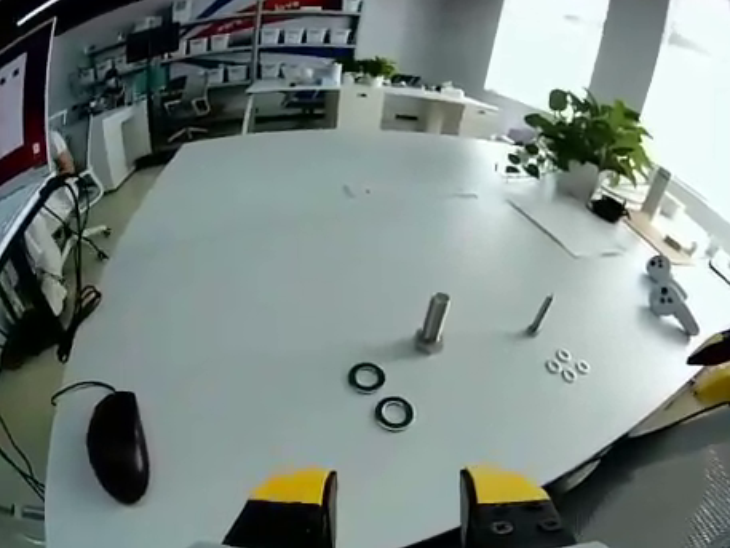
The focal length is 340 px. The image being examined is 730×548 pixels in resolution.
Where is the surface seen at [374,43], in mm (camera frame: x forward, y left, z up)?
(4294, -57, 3532)

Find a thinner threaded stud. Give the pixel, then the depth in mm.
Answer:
(540, 313), 368 mm

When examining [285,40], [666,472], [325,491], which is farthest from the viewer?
[285,40]

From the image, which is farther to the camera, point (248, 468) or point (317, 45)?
point (317, 45)

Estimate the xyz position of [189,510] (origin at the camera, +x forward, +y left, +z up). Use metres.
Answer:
(0.195, 0.148, -0.180)

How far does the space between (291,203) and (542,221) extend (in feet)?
1.752

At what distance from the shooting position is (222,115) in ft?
13.630

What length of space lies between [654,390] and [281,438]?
18.56 inches

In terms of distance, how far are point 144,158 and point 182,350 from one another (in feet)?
12.708

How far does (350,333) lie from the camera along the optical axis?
0.367 metres

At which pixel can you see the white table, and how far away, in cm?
(261,254), 47.5 cm

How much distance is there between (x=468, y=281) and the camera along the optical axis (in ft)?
1.518

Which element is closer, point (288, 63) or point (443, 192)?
point (443, 192)

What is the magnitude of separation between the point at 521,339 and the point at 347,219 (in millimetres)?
343

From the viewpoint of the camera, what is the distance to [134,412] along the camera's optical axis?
242 mm

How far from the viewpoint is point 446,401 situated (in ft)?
0.988

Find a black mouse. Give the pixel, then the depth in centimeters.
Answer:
(119, 444), 20.6 centimeters

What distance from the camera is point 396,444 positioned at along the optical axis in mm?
263

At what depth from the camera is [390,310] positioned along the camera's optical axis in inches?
15.75

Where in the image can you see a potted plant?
(587, 136)

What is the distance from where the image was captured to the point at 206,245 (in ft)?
1.606

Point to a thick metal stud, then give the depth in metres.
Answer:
(430, 323), 0.335 metres
